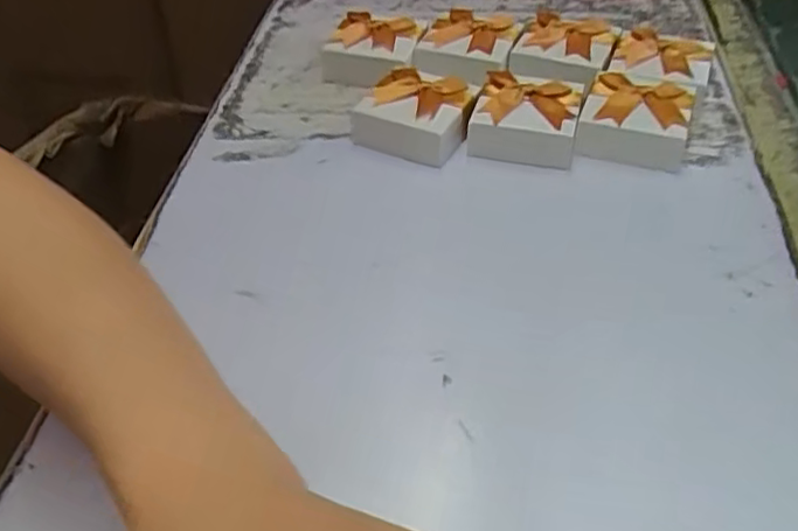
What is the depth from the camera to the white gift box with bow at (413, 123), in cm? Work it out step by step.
Edge pixels: (352, 108), (463, 139)
Actual size across the line of sight ≈ 8.3 cm
Apparent size = √((463 - 352)² + (139 - 108)²) = 115 px
Focal length ≈ 700 px
Distance = focal length × actual size / apparent size = 700 × 8.3 / 115 = 50.5 cm
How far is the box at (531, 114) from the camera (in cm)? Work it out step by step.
Edge pixels: (473, 110), (576, 129)
Actual size across the line of sight ≈ 7.4 cm
Apparent size = √((576 - 473)² + (129 - 110)²) = 105 px
Distance = focal length × actual size / apparent size = 700 × 7.4 / 105 = 49.3 cm
